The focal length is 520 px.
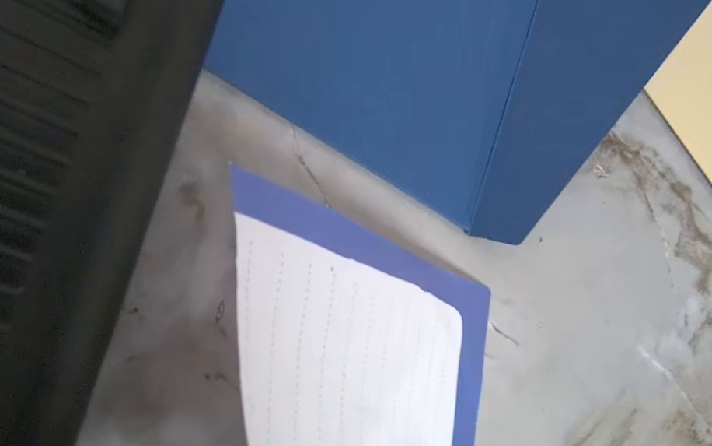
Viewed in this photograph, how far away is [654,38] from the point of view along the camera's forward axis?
0.676ft

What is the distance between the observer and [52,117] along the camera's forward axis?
0.235ft

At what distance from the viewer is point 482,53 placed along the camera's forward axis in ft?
0.643

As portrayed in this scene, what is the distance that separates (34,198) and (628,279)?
0.717 feet

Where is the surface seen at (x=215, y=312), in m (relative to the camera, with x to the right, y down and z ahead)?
(-0.039, 0.023, 0.139)

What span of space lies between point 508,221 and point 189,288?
10.9cm

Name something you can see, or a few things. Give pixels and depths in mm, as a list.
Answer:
- letter paper [348,403]: 143 mm

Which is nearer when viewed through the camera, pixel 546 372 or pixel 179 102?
pixel 179 102

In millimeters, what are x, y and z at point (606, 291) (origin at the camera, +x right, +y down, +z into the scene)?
(94, 26, 218)

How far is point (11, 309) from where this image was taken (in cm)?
6.5

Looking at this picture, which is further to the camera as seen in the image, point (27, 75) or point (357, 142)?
point (357, 142)

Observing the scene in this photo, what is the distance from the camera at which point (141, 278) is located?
0.130 m

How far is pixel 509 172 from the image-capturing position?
0.626 feet

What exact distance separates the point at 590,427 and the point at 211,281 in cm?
15.2

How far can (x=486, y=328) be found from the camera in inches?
7.30

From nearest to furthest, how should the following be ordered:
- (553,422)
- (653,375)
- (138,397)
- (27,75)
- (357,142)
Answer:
(27,75)
(138,397)
(357,142)
(553,422)
(653,375)

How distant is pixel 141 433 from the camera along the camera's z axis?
12.6cm
